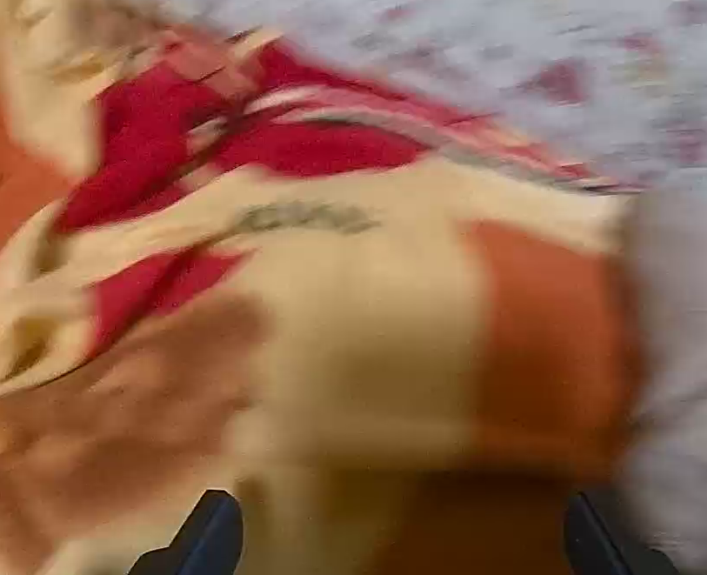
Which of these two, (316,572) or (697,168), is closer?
(316,572)

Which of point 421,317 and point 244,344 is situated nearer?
point 244,344

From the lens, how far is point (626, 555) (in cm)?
8.1

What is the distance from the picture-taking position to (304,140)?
0.26 m

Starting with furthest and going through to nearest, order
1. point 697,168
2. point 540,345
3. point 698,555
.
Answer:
point 697,168 → point 540,345 → point 698,555

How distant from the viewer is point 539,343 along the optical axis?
0.564ft

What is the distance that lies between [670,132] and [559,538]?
0.23 m

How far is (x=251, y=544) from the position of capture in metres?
0.12

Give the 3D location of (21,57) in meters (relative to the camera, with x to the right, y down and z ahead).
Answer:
(-0.181, -0.130, 0.231)

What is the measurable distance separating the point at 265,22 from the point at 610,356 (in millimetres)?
258

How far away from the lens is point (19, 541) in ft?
0.38

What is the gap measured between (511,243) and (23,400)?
18.9 centimetres

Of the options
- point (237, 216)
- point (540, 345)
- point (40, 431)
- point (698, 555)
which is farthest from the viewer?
point (237, 216)

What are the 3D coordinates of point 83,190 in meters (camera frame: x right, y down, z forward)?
(-0.118, -0.045, 0.212)

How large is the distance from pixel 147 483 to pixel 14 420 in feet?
0.19

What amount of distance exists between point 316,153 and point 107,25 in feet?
0.53

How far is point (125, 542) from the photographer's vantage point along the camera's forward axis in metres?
0.11

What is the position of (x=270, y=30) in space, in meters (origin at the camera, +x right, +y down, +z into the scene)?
(-0.051, -0.152, 0.287)

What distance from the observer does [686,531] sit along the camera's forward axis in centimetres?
10.8

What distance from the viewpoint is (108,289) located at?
0.17 m

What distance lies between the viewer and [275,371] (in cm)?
14.7

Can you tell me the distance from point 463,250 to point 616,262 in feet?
0.25

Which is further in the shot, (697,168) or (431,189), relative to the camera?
(697,168)
